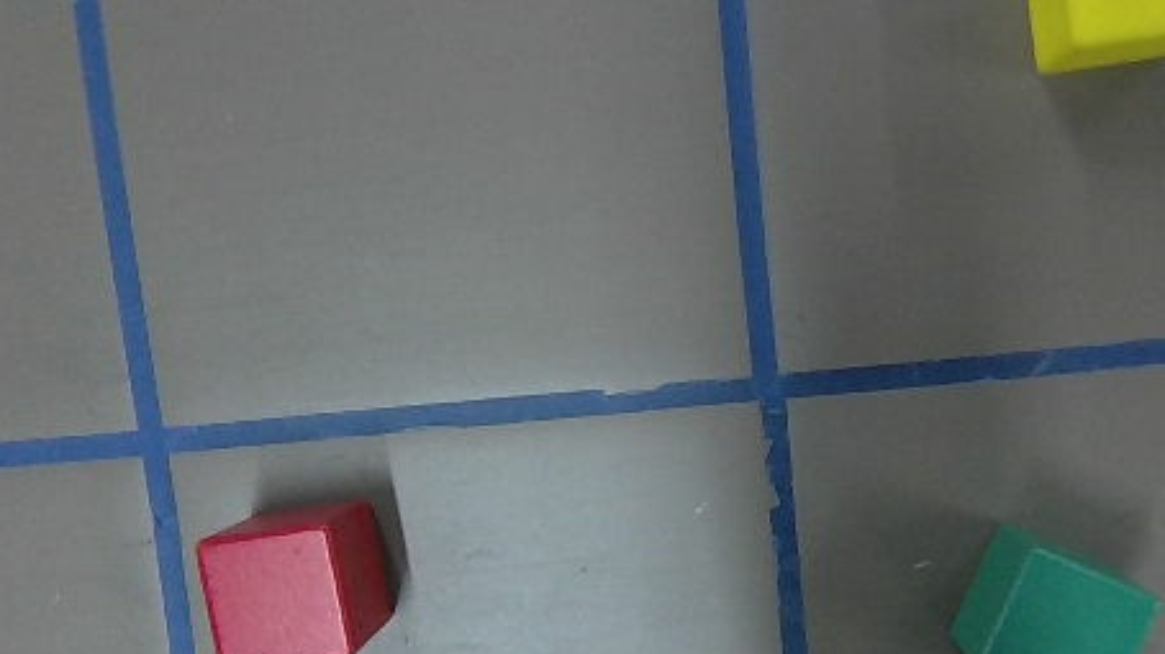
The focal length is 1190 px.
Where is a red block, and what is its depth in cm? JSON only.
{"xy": [298, 588], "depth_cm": 41.6}
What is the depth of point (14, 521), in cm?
46.9
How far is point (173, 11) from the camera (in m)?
0.44
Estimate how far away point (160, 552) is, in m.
0.47
